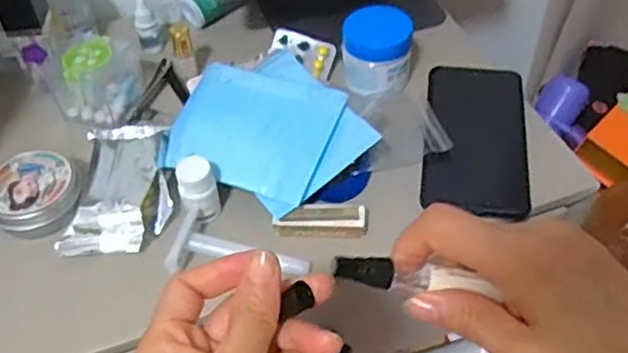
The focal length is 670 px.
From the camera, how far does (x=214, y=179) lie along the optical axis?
48.0 cm

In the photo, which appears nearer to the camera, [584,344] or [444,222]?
[584,344]

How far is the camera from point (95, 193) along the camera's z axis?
19.09 inches

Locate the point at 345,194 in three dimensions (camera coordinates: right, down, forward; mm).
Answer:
(24, 14, 506)

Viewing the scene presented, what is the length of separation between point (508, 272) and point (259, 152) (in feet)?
0.887

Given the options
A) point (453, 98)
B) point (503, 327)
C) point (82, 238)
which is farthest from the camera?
point (453, 98)

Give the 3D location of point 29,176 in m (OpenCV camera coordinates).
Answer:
(-0.213, 0.000, 0.495)

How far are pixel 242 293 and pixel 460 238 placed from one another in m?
0.094

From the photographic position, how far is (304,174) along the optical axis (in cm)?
47.9

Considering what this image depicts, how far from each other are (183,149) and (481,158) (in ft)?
0.755

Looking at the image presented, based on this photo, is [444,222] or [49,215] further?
[49,215]

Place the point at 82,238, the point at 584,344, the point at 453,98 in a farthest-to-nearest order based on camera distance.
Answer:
the point at 453,98, the point at 82,238, the point at 584,344

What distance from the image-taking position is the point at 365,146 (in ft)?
1.605

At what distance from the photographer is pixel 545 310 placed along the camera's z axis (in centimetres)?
24.7

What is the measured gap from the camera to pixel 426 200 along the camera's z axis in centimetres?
49.9

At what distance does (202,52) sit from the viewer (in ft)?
2.078

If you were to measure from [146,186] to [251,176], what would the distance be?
7.8cm

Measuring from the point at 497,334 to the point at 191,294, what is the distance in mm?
135

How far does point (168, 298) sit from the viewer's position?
300 millimetres

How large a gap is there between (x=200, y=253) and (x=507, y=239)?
0.852ft

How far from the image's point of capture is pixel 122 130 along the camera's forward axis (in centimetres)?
54.1

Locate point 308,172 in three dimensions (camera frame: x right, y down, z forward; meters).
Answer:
(-0.004, -0.003, 0.480)

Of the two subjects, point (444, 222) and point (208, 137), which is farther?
point (208, 137)
